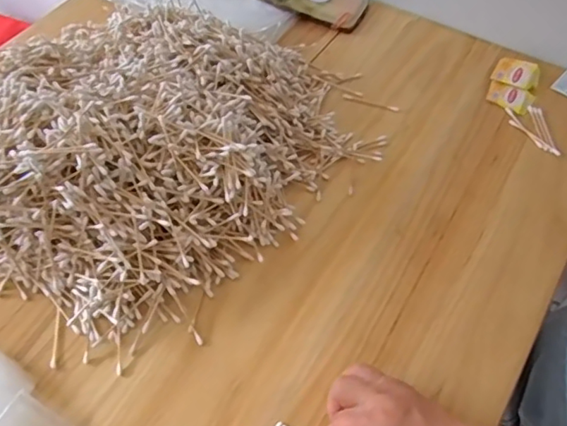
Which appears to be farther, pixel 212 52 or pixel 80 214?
pixel 212 52

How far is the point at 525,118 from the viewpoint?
658mm

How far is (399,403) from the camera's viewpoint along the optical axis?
1.410 ft

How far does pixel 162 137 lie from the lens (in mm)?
546

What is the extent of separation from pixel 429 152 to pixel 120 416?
1.417 feet

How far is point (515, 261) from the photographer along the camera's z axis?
55.9cm

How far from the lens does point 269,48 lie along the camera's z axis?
2.238ft

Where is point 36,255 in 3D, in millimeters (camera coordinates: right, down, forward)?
(-246, 42, 545)

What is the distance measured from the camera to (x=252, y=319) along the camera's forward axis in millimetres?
534

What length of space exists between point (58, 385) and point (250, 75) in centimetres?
38.0

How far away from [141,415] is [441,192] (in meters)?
0.38

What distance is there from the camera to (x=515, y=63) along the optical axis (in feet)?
2.29

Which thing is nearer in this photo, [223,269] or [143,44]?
[223,269]

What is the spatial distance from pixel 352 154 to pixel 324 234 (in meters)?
0.11

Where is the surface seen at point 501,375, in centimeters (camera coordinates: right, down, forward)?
(19.6, 14.6, 49.6)

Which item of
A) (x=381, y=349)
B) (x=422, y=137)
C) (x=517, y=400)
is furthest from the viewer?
(x=422, y=137)

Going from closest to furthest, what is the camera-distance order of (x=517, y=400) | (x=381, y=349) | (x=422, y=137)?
(x=381, y=349)
(x=517, y=400)
(x=422, y=137)

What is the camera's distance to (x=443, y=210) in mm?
599

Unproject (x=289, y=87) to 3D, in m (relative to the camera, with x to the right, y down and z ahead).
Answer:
(0.007, -0.152, 0.657)

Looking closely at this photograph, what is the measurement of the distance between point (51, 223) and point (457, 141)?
18.04 inches

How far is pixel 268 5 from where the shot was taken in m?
0.77

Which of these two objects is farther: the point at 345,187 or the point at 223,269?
the point at 345,187

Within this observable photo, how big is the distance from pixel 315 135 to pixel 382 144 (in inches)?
3.16
